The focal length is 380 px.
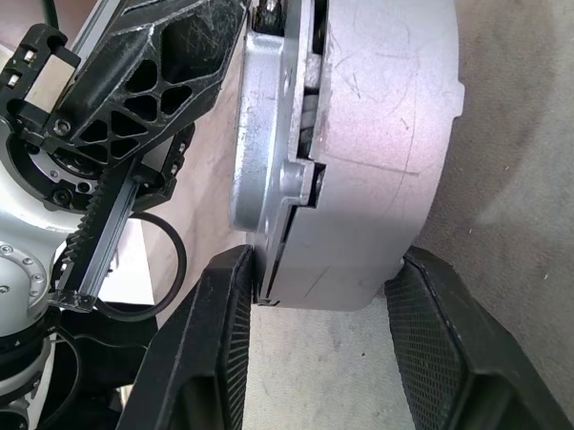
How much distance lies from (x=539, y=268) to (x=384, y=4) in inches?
2.52

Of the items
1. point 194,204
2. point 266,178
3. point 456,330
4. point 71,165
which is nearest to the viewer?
point 456,330

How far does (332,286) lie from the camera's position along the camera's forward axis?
84 mm

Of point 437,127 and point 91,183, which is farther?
point 91,183

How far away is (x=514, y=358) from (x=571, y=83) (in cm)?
6.5

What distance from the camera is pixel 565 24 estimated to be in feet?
0.29

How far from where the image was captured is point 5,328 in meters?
0.18

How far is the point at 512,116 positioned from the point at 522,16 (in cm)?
2.8

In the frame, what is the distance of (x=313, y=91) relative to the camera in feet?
0.23

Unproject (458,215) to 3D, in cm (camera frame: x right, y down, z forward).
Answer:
(4.5, 0.0, 10.0)

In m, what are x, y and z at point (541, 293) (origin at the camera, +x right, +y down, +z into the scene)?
(0.055, 0.017, 0.080)

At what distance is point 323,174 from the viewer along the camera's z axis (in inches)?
2.78

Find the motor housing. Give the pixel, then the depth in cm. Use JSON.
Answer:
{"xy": [384, 133], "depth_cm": 6.9}

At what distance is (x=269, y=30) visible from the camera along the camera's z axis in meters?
0.08

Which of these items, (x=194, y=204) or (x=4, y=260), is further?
(x=194, y=204)

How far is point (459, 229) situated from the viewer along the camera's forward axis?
0.10 m

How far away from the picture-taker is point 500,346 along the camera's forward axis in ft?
0.20

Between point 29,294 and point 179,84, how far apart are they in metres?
0.15
